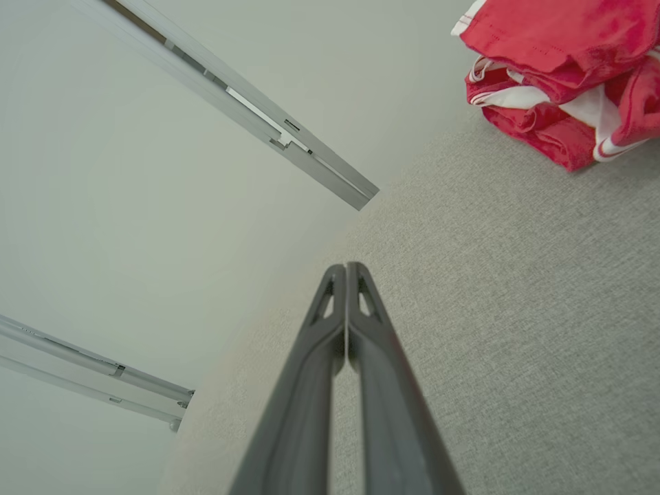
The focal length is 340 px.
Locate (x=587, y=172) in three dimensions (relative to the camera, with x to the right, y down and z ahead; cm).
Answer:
(16.1, -4.7, 20.6)

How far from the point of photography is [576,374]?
0.160 m

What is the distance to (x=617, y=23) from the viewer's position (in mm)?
175

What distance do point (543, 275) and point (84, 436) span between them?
1422 millimetres

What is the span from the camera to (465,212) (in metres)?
0.280

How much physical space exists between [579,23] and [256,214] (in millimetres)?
719

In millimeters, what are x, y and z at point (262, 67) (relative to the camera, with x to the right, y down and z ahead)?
(-128, -344, 642)

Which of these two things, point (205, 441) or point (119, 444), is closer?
point (205, 441)

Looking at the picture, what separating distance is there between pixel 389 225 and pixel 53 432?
4.450 feet

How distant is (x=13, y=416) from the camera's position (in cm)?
105.6

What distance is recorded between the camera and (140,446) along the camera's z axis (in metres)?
1.112

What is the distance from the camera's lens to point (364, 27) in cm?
60.2

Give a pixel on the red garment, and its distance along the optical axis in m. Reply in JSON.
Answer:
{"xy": [589, 75], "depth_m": 0.163}

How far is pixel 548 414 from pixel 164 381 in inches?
52.45

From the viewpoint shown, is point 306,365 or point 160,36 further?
point 160,36

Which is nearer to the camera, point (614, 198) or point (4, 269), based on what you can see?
point (614, 198)

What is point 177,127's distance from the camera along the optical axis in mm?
706

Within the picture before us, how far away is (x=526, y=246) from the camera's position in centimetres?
21.6
